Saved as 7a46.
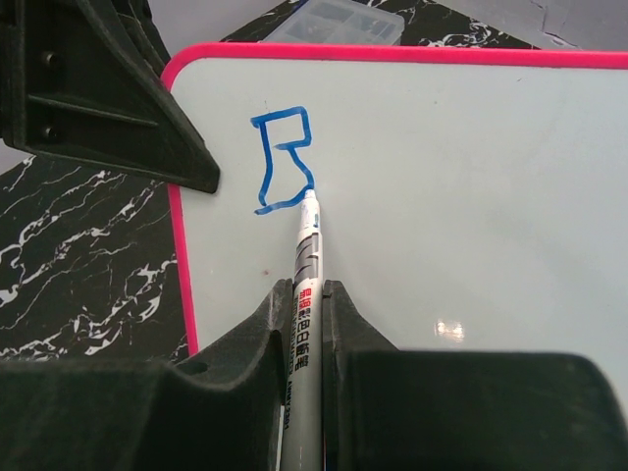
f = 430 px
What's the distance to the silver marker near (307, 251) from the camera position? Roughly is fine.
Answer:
0.15 metres
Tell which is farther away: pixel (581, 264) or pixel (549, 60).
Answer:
Pixel (581, 264)
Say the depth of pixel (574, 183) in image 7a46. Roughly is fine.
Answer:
0.16 metres
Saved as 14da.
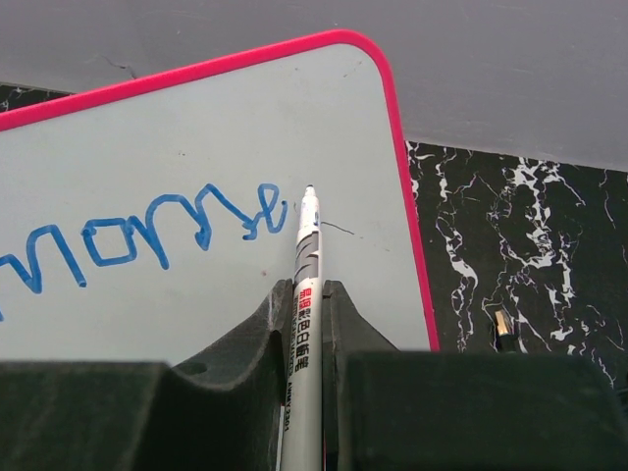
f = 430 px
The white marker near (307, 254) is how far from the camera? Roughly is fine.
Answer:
0.16 metres
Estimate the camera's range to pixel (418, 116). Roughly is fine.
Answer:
0.51 metres
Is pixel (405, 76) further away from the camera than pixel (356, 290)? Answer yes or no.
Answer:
Yes
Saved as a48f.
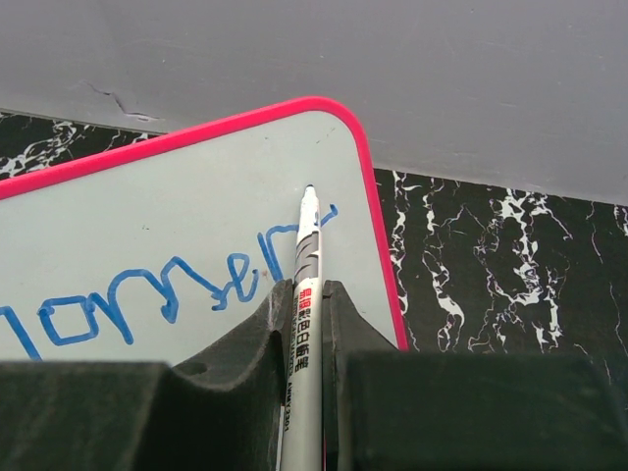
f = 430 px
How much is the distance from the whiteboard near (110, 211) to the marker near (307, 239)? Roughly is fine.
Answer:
0.08 metres
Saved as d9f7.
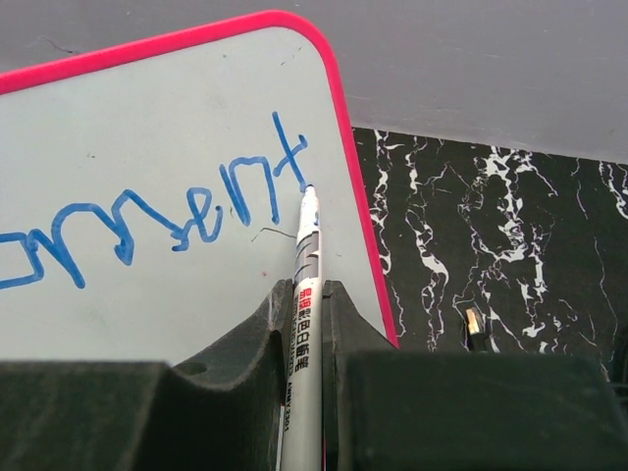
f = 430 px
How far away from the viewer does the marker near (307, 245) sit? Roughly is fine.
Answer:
0.16 metres
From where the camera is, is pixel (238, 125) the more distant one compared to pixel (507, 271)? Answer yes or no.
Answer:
No
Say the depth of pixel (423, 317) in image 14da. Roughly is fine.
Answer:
0.23 metres
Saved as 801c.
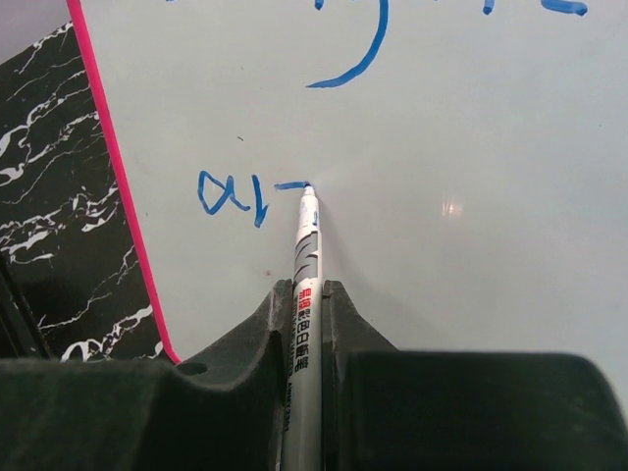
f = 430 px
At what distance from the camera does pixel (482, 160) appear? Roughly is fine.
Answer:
0.16 metres
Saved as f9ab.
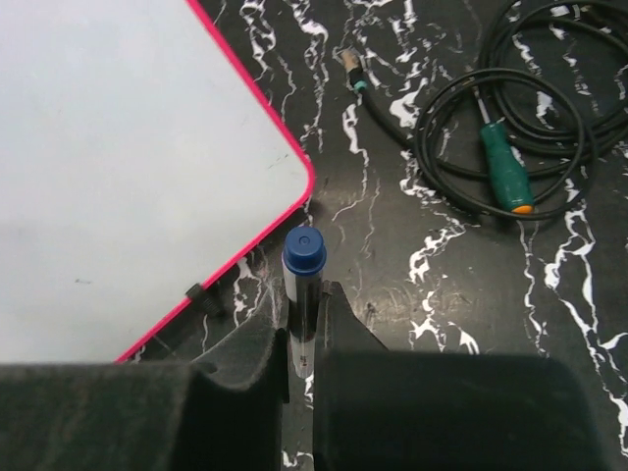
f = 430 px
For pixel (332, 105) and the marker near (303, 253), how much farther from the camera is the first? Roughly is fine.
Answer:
0.31 metres
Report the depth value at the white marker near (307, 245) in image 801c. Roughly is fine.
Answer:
0.16 metres
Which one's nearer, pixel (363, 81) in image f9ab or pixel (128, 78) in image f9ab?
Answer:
Pixel (128, 78) in image f9ab
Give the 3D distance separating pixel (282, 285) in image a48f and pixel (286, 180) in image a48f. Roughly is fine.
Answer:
0.06 metres
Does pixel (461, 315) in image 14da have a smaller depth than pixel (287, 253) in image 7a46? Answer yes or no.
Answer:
No
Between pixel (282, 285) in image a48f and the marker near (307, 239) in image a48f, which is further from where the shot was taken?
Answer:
The marker near (307, 239) in image a48f
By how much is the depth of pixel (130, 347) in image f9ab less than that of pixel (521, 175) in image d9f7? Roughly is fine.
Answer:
0.12 metres
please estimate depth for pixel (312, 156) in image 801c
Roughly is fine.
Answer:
0.18 metres
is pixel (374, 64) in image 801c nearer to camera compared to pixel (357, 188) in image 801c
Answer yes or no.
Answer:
Yes
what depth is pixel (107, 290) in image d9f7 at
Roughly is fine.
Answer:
0.16 metres
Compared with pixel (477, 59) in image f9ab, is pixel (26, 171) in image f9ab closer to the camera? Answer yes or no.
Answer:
Yes
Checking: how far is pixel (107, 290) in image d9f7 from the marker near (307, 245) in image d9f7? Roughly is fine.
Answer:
0.08 metres
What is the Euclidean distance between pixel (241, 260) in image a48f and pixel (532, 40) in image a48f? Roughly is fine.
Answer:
0.36 metres
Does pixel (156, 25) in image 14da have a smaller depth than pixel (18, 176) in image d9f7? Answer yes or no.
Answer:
No
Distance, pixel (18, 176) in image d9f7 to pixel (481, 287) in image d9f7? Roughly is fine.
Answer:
0.36 metres
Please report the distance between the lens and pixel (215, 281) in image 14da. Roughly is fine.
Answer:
0.19 metres
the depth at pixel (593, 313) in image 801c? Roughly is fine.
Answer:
0.18 metres
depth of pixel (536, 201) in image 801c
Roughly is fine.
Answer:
0.16 metres
